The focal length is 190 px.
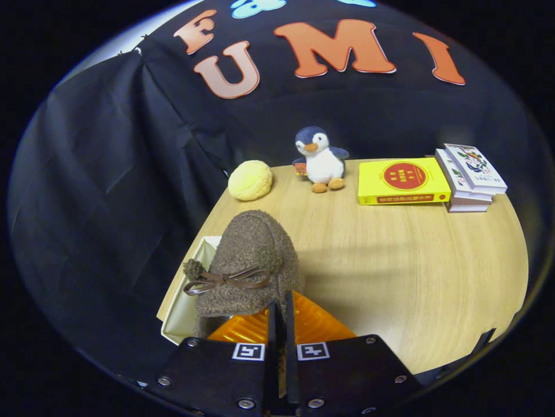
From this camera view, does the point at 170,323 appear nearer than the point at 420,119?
Yes

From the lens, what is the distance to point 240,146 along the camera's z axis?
100.0 centimetres

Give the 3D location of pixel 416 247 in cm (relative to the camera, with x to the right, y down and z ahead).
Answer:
(33.2, 10.3, 35.5)

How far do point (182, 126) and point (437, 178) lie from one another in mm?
1183

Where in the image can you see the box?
[182,307]

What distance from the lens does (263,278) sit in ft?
0.442

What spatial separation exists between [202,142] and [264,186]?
2.014ft

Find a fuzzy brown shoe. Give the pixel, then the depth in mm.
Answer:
(249, 260), 150 mm

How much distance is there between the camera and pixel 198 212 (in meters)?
1.061

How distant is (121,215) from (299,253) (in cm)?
84.3

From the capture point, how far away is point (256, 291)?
0.124 meters

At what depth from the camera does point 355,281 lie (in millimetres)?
360

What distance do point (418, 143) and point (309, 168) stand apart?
48.7 centimetres

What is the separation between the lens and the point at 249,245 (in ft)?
0.539

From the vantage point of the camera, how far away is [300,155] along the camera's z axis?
88.0 centimetres

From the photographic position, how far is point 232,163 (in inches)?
44.07

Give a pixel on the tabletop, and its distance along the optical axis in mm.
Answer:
(396,260), 355 mm

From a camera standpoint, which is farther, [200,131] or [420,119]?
[200,131]

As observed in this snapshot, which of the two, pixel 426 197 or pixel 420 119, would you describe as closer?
pixel 426 197

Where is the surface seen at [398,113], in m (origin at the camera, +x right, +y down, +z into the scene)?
(0.448, -0.413, 0.515)
